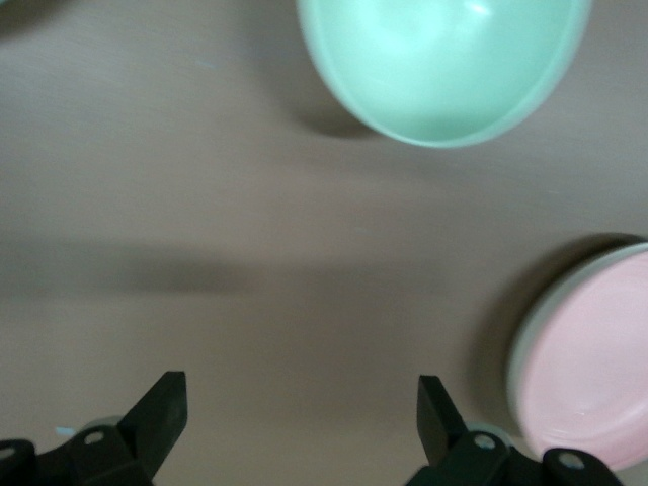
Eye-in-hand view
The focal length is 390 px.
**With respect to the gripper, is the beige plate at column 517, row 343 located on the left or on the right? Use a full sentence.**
Horizontally, the beige plate at column 517, row 343 is offset from the gripper to the right.

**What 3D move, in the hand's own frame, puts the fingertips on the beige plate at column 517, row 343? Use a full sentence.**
Go 15.5 cm to the right, 2.2 cm down and 13.1 cm forward.

